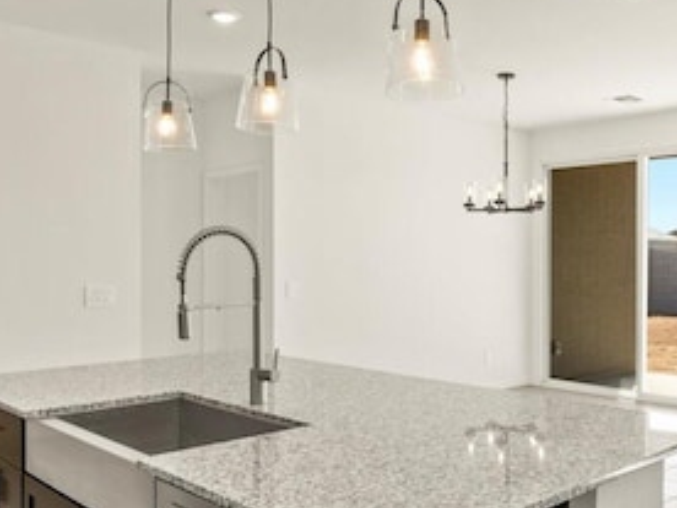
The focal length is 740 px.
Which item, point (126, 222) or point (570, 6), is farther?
point (126, 222)

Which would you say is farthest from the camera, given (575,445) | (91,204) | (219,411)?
(91,204)

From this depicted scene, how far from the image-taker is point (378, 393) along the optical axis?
7.73 ft

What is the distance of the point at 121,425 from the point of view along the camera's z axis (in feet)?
8.06

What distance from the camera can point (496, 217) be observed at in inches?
284

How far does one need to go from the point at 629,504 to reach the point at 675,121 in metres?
5.51

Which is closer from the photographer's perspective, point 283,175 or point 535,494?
point 535,494

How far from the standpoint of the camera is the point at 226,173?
6.12 m

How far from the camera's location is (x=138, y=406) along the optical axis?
7.99 ft

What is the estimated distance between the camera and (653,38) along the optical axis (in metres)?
4.27

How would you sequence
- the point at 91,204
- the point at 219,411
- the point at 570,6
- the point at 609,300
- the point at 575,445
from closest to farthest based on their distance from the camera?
the point at 575,445
the point at 219,411
the point at 570,6
the point at 91,204
the point at 609,300

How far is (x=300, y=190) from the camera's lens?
18.8ft

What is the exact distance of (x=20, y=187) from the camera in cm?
461

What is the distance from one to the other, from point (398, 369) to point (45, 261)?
2874 mm

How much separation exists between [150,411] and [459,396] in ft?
3.27

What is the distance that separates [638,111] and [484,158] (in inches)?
59.8

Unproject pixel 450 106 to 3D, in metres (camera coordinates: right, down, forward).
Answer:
(1.04, -1.32, 6.66)

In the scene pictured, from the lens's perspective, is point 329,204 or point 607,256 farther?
point 607,256

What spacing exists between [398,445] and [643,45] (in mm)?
3687

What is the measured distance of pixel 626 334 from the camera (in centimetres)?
683

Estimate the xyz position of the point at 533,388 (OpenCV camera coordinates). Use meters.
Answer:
(2.00, 1.38, 7.28)

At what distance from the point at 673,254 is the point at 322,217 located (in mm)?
3343

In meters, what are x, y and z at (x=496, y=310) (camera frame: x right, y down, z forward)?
(1.59, 0.56, 7.15)
